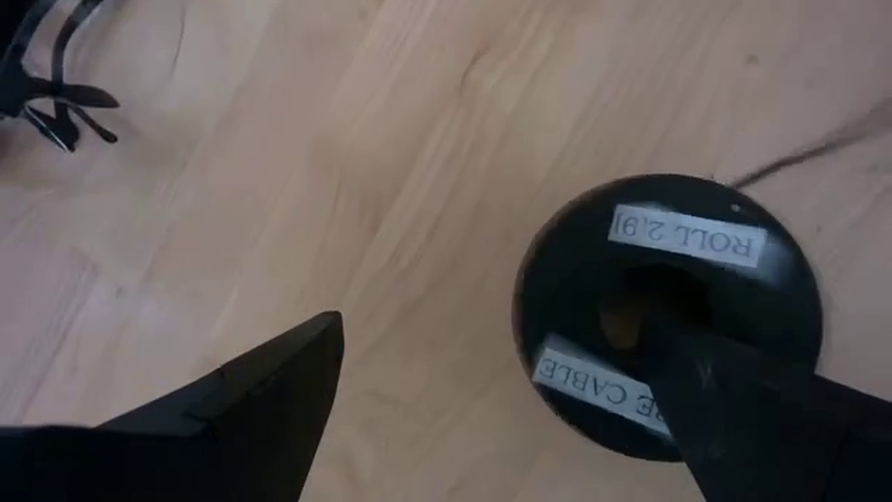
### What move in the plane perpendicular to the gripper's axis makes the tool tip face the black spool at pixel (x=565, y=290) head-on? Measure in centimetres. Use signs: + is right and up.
[+2.2, +0.3]

